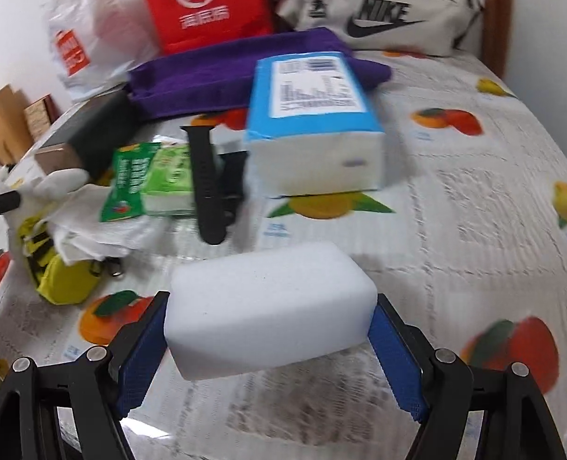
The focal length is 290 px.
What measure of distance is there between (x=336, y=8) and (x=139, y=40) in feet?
1.285

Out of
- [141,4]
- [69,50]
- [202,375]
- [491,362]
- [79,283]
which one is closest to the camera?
[202,375]

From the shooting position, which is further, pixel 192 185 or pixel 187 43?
pixel 187 43

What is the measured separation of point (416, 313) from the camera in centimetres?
14.5

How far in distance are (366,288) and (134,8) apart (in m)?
0.760

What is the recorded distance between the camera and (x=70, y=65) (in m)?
0.400

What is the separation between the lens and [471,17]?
39.9cm

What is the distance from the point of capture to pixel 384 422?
0.365ft

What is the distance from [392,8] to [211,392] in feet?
1.778

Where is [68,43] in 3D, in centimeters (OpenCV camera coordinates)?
(-42.3, -36.8, 35.4)

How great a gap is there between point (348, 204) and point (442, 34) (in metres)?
0.428

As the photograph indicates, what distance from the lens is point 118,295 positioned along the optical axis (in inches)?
6.97

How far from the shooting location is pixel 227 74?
393 mm

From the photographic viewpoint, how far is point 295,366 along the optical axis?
0.136 m

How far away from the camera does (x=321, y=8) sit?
0.374 metres

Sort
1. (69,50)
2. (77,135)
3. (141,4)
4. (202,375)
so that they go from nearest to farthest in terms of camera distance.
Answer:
1. (202,375)
2. (77,135)
3. (69,50)
4. (141,4)

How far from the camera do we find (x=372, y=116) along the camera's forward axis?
17.4 centimetres

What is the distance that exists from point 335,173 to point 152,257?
0.475 feet

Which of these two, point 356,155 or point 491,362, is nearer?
point 491,362

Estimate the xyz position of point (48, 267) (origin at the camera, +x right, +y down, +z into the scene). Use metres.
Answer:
(-0.163, 0.028, 0.149)

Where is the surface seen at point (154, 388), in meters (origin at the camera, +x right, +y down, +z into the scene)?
(-0.072, 0.091, 0.133)

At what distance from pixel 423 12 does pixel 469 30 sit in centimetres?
24.1

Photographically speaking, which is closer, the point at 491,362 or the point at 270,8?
the point at 491,362
